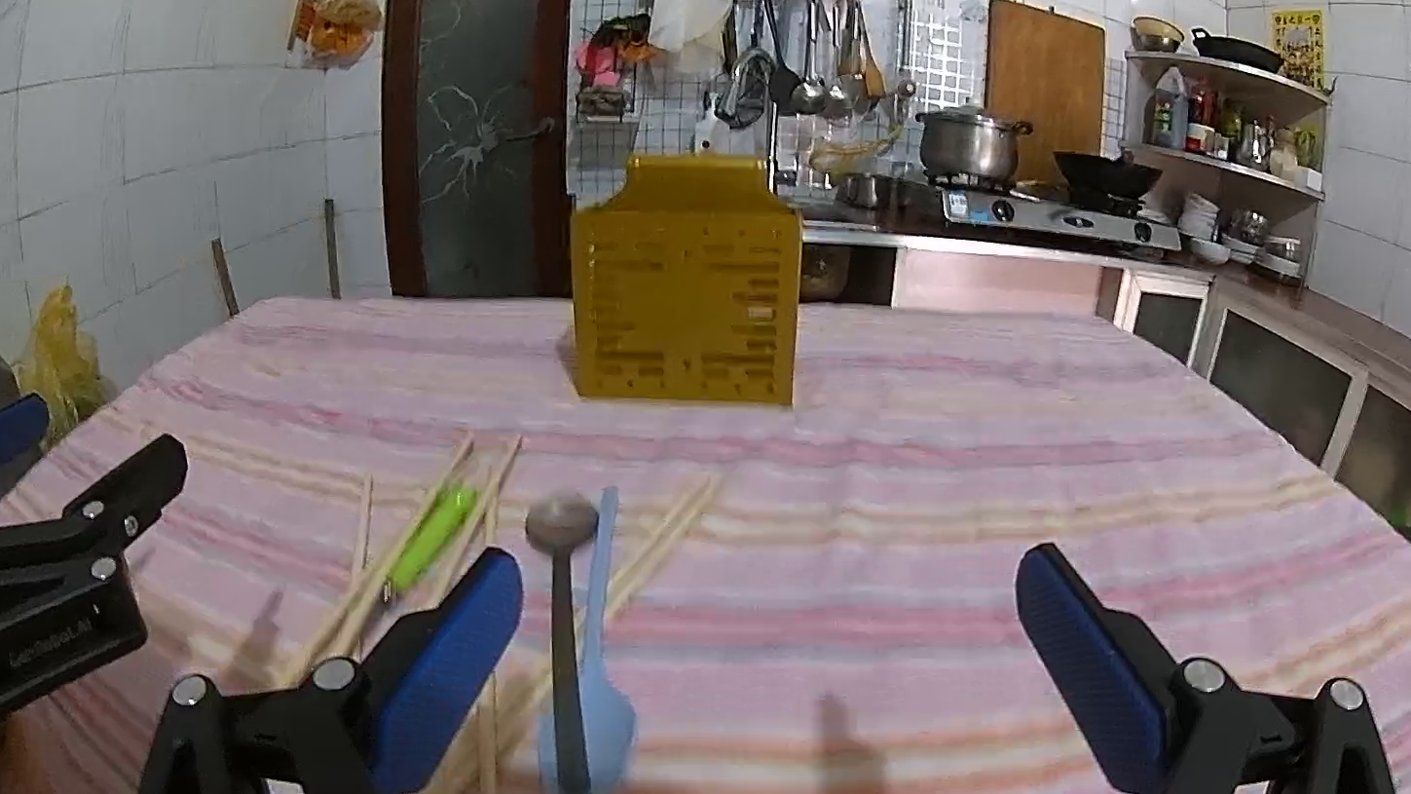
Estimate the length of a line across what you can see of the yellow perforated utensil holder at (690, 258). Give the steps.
Real size ≈ 14.9 cm
Opposite edges: (573, 273), (798, 282)
Size in pixels = sqrt((798 - 573)^2 + (282 - 273)^2) = 225 px
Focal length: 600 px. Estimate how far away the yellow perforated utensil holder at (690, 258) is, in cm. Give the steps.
Distance from the camera = focal length * real size / size in pixels = 600 * 14.9 / 225 = 39.7 cm
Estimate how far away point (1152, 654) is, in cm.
6.5
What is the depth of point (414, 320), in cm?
53.0
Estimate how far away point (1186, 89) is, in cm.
140.7
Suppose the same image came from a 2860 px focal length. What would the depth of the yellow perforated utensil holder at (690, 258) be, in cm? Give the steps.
Distance from the camera = focal length * real size / size in pixels = 2860 * 14.9 / 225 = 189.4 cm
